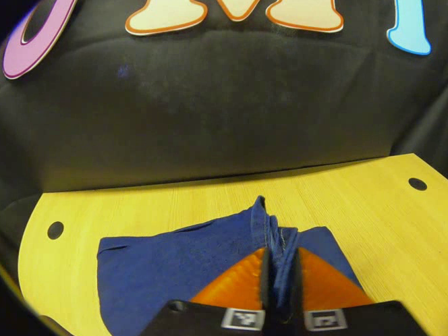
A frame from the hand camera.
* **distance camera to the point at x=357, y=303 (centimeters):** 6
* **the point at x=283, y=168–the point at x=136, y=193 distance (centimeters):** 31
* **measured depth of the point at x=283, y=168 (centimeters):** 43
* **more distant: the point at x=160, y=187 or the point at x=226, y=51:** point at x=160, y=187
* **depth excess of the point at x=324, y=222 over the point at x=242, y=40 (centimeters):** 6
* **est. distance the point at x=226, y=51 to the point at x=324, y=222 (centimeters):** 33
